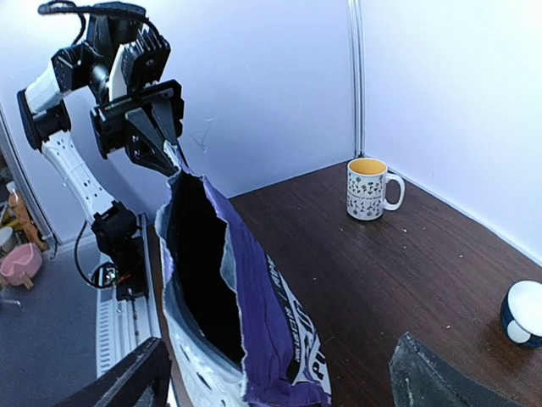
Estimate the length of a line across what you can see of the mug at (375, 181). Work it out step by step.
True size ~ 13.3 cm
Edges: (375, 219), (376, 160)
Size in the image = sqrt((376 - 375)**2 + (219 - 160)**2) = 59 px
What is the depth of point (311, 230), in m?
0.627
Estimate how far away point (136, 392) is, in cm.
6.7
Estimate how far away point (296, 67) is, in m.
0.754
